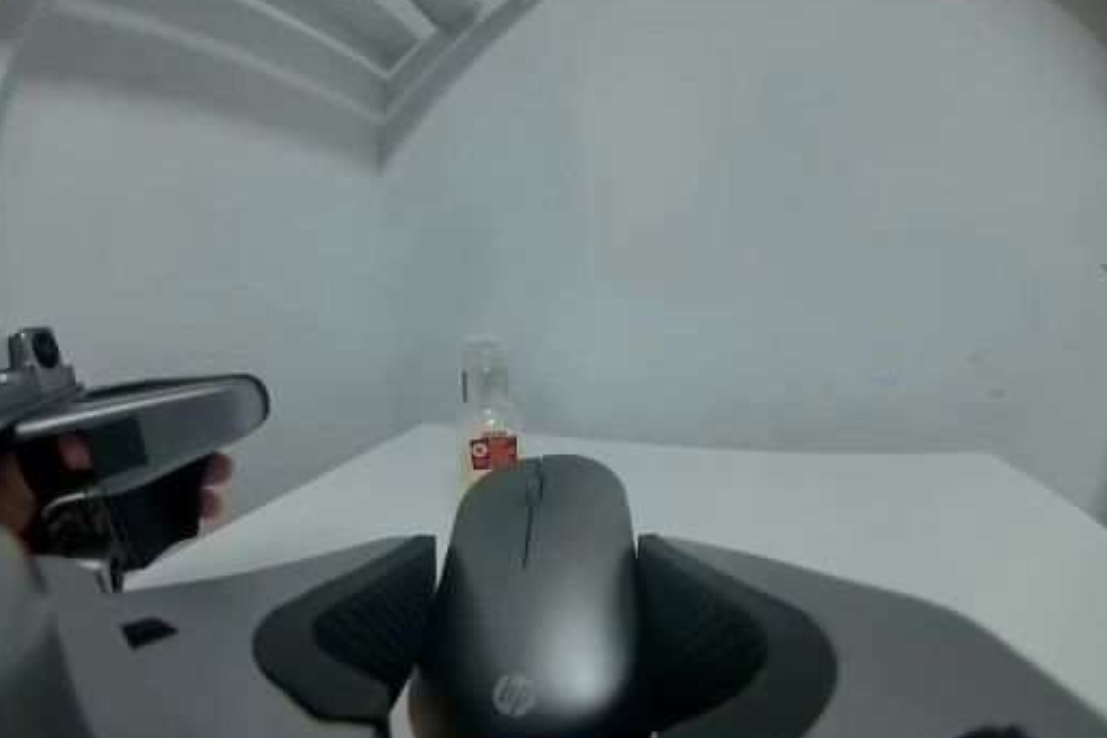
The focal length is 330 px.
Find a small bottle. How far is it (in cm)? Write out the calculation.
Pixel: (489, 420)
Edges: (459, 413), (517, 413)
Apparent span = 517 - 459 = 58 px
True span ~ 5.3 cm
Distance = focal length * true span / apparent span = 330 * 5.3 / 58 = 30.2 cm
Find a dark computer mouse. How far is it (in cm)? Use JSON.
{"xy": [528, 682], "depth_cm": 5.5}
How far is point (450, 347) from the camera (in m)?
0.879
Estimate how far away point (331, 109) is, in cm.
67.3
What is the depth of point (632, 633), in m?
0.068
